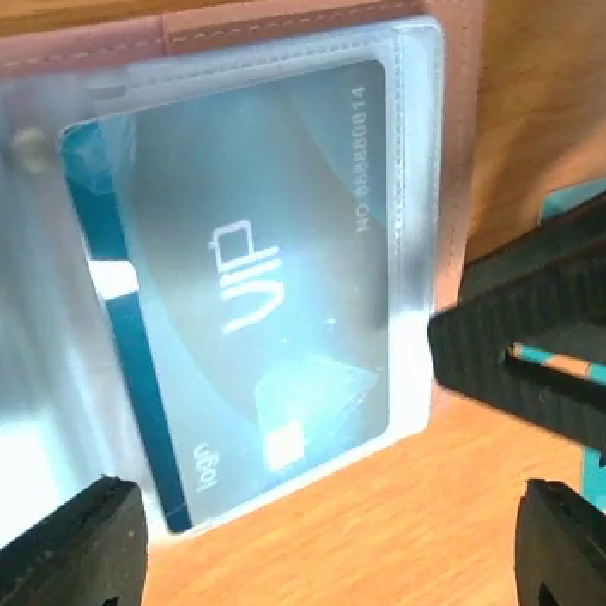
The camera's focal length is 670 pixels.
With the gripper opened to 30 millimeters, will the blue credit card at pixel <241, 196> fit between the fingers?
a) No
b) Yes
a) No

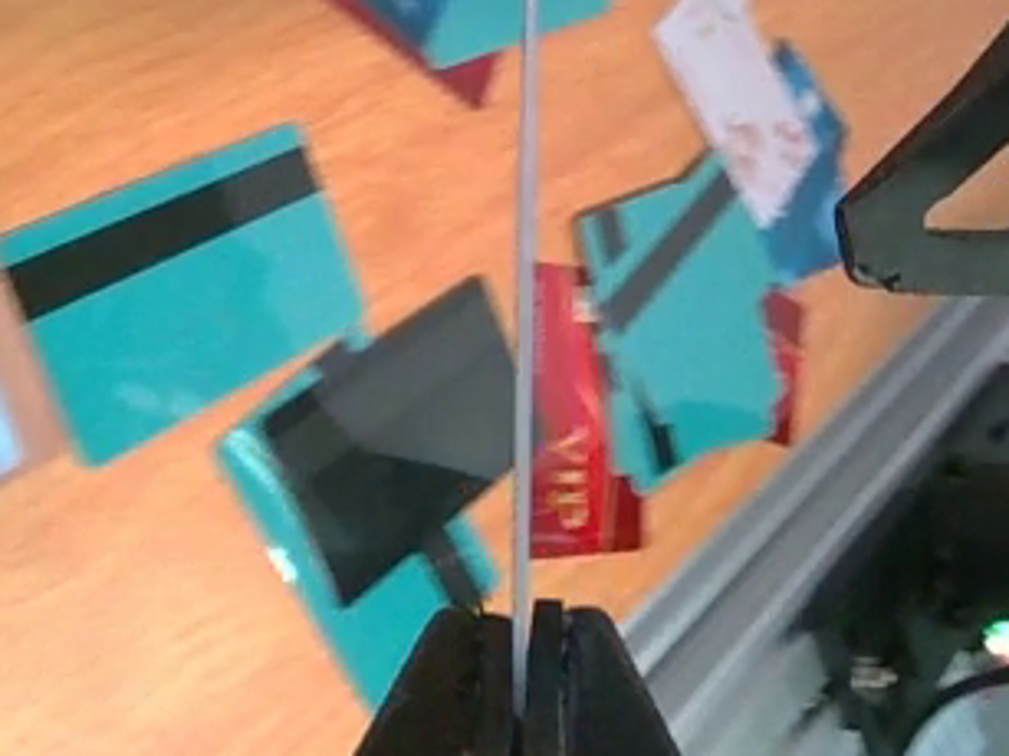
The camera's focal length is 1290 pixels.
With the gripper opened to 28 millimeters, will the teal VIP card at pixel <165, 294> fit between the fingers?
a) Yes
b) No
b) No

